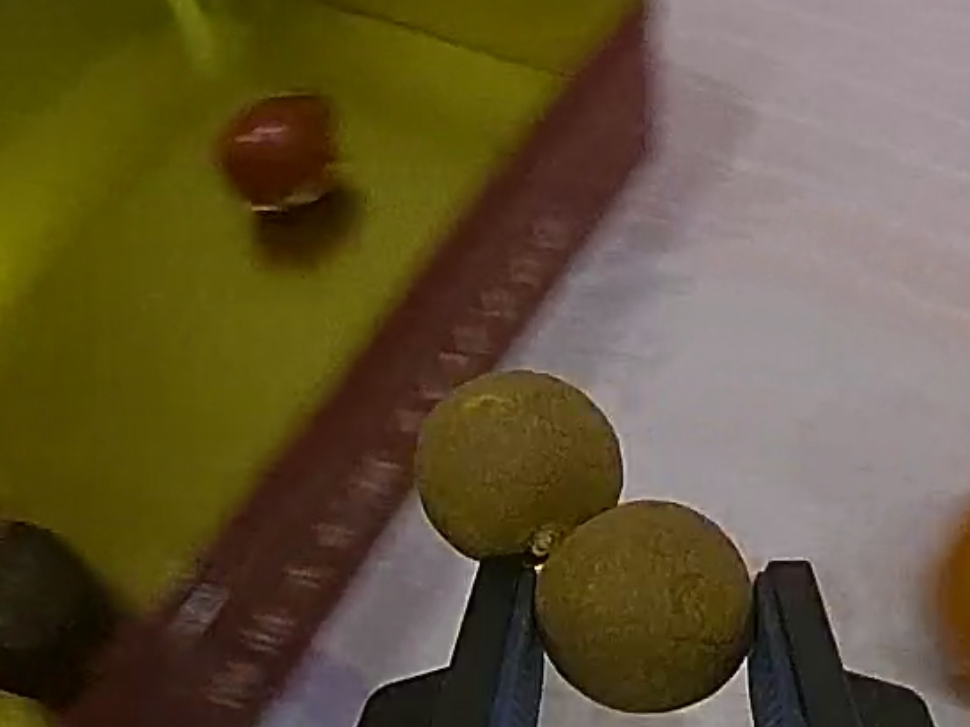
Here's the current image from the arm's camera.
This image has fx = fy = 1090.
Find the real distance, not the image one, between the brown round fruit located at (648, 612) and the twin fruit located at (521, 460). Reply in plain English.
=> Straight-line distance, the brown round fruit located at (648, 612) to the twin fruit located at (521, 460): 2.3 centimeters.
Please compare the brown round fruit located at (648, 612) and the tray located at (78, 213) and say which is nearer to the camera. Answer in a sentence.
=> The nearer to the camera, of the brown round fruit located at (648, 612) and the tray located at (78, 213), is the brown round fruit.
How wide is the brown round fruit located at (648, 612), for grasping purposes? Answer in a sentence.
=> In reality, the brown round fruit located at (648, 612) is 2.3 centimeters wide.
